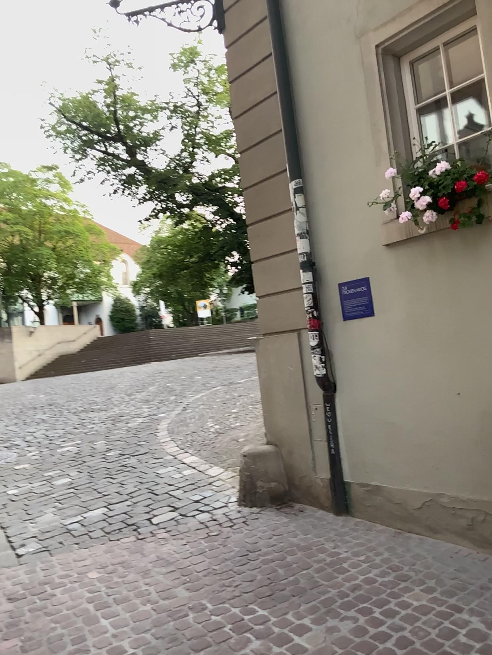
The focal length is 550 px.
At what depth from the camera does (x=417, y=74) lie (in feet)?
12.3

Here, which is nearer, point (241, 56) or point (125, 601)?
point (125, 601)

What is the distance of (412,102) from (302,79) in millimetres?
858

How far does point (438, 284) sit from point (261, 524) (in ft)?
6.99

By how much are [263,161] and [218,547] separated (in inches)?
117

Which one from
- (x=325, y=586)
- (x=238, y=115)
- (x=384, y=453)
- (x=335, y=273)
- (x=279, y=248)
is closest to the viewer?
(x=325, y=586)

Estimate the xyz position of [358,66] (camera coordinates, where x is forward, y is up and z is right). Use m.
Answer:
(3.76, 1.79, 0.77)

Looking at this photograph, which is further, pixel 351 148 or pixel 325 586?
pixel 351 148

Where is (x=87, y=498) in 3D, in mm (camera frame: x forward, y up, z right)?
(4867, -1547, -1424)

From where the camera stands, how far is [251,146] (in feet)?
15.2

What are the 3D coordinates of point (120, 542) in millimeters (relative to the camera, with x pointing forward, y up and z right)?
(3883, -1544, -900)

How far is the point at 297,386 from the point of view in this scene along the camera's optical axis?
4355mm

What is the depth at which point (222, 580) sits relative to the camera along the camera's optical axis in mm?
3186

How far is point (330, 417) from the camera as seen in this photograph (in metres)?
4.14

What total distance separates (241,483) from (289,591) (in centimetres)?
152

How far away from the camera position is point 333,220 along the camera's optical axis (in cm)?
403

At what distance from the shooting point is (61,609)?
3020 millimetres

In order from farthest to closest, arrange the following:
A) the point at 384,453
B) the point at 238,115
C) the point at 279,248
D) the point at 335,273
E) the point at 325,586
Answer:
the point at 238,115, the point at 279,248, the point at 335,273, the point at 384,453, the point at 325,586

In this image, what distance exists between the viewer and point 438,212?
3.28 meters

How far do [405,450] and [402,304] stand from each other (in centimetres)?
98

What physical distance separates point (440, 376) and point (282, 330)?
1418mm

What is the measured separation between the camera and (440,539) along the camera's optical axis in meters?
3.45

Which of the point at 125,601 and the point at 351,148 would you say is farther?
the point at 351,148
